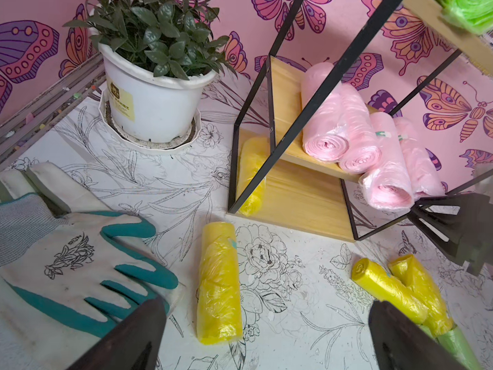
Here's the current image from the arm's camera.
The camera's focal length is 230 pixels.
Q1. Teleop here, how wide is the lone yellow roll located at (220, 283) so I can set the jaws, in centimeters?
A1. The lone yellow roll located at (220, 283): about 5.1 cm.

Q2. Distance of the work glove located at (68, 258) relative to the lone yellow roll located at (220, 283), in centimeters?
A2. It comes to 16.7 cm.

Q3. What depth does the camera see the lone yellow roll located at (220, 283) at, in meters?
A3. 0.289 m from the camera.

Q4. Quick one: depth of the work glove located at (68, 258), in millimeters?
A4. Estimated at 252 mm.

